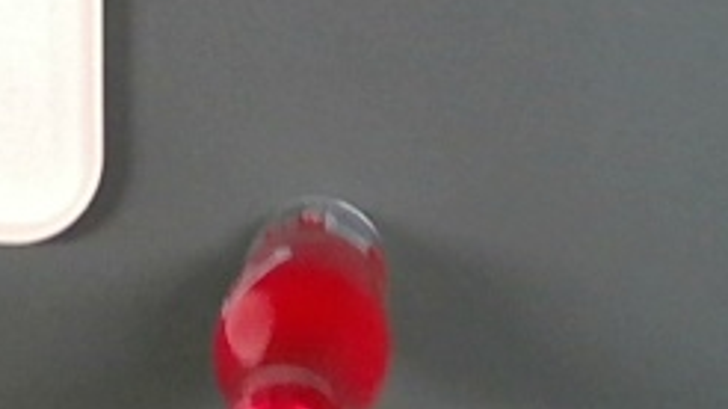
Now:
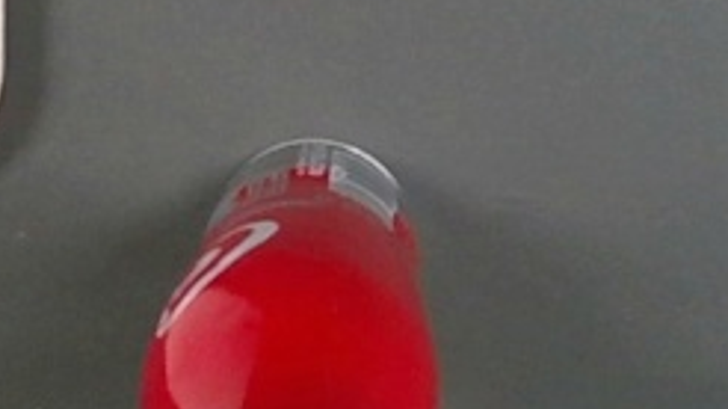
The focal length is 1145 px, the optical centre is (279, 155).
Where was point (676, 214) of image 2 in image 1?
[569, 243]
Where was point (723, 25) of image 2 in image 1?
[593, 112]
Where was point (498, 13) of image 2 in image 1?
[439, 109]
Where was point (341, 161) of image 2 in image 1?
[334, 212]
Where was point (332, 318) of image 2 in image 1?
[324, 302]
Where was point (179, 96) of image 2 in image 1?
[223, 173]
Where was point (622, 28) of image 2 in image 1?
[524, 116]
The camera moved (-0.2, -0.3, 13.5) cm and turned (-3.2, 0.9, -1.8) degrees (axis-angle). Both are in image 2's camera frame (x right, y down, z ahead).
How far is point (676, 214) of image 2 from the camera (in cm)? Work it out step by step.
Same point in image 1: (569, 243)
Lens distortion: small
Corrected for the turn = (569, 243) rotated by (3.2, -0.9, 1.8) degrees = (547, 187)
Disparity in x = 547 - 676 = -129 px
Pixels from centre = 547 - 279 = 268 px
Depth = (focal length * move right - pixels from centre * move ahead) / disparity = (1145 * (-0.2) - 268 * 13.5) / (-129) = (-229 - 3618) / (-129) = -3847 / (-129) = 29.8 cm
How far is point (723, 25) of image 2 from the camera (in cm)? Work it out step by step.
Same point in image 1: (593, 112)
Lens distortion: small
Corrected for the turn = (593, 112) rotated by (3.2, -0.9, 1.8) degrees = (577, 58)
Disparity in x = 577 - 723 = -146 px
Pixels from centre = 577 - 279 = 298 px
Depth = (focal length * move right - pixels from centre * move ahead) / disparity = (1145 * (-0.2) - 298 * 13.5) / (-146) = (-229 - 4023) / (-146) = -4252 / (-146) = 29.1 cm
